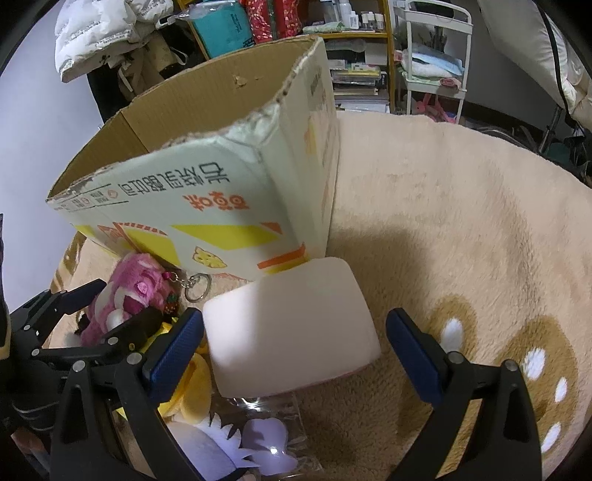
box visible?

Yep

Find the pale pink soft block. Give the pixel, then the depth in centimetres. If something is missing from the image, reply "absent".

[292, 326], 8.9 centimetres

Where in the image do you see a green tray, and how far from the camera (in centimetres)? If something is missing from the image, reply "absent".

absent

